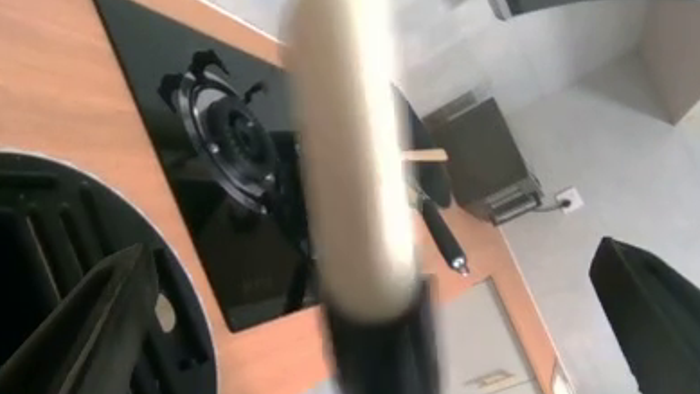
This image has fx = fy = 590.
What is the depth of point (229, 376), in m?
0.569
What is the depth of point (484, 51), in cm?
149.2
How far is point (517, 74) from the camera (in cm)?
173.2
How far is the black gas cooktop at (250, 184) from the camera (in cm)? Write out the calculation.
Real size ≈ 37.8 cm
Opposite edges: (185, 25), (301, 308)
Size in pixels = √((301 − 185)² + (308 − 25)²) = 306 px
Distance from the camera = focal length × real size ÷ size in pixels = 590 × 37.8 ÷ 306 = 72.9 cm
